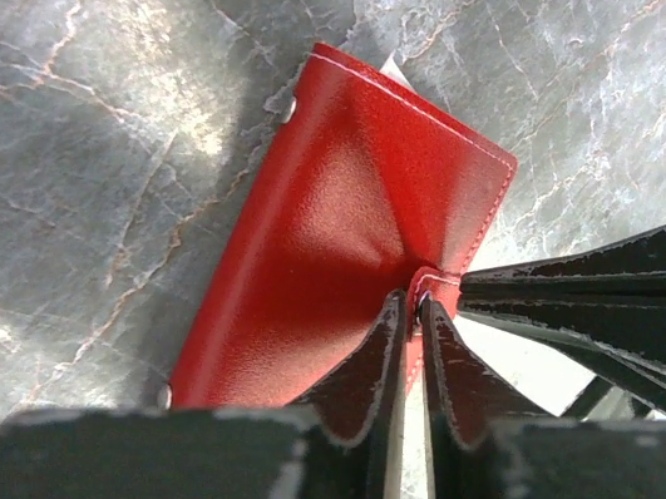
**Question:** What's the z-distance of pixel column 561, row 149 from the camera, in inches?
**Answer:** 7.6

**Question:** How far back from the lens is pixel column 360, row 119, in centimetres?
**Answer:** 12.4

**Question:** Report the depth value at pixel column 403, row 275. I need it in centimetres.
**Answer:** 14.7

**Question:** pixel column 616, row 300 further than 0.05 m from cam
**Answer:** Yes.

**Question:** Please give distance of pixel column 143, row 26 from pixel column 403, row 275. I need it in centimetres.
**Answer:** 8.3

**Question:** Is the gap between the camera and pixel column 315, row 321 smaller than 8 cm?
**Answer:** No.

